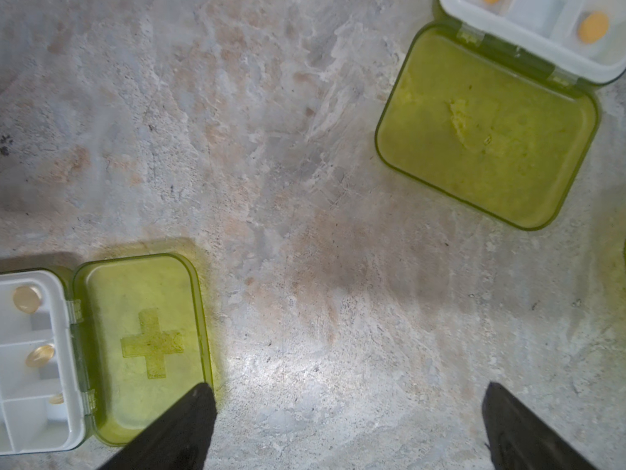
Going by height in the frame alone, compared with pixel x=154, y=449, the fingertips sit higher.
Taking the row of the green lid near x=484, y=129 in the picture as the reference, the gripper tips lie below it.
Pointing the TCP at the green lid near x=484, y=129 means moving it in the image up.
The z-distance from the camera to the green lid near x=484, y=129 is 5.9 inches.
